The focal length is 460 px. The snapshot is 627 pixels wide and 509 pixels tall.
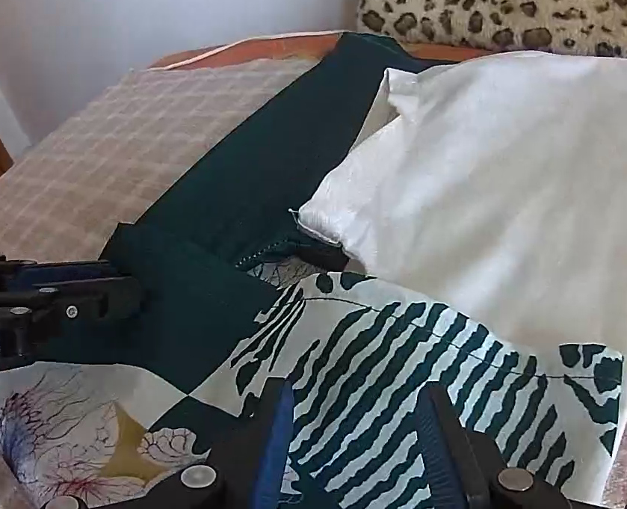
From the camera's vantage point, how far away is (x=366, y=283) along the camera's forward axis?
0.576 ft

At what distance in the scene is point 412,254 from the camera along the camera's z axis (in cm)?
21.0

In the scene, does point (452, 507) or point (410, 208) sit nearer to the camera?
point (452, 507)

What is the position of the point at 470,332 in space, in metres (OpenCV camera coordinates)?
(0.056, 0.028, 0.157)

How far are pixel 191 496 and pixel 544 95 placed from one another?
0.296 meters

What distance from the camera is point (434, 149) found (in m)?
0.259

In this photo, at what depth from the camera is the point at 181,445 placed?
162mm

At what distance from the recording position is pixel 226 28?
0.654 m

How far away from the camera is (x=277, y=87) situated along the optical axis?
39.0 centimetres

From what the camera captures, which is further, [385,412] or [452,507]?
[385,412]

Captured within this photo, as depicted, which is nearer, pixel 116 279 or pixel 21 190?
pixel 116 279

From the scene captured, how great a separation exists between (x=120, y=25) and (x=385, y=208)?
0.822m

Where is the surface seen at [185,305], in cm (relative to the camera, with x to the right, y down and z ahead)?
(-5.8, 2.3, 20.4)

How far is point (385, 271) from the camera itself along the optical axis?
0.667ft

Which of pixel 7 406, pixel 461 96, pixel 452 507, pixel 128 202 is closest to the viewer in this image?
pixel 452 507

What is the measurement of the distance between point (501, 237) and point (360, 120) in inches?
5.51

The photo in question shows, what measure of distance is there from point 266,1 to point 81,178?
0.374 metres

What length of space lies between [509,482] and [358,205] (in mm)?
139

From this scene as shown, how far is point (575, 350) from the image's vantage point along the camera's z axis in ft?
0.455

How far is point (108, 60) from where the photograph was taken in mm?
886

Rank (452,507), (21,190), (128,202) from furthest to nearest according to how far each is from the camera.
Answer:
(21,190), (128,202), (452,507)

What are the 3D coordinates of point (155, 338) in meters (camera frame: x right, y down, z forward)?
(-0.073, 0.037, 0.201)

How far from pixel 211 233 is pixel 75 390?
11.4cm
